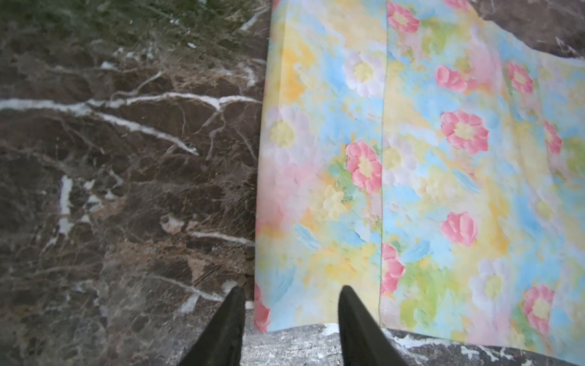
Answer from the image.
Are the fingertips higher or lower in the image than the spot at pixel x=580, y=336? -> higher
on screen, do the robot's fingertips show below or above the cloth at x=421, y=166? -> below
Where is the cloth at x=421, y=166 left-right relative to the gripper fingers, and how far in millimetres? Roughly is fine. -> right 130 mm
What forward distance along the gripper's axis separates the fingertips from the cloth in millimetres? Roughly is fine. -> 124 mm
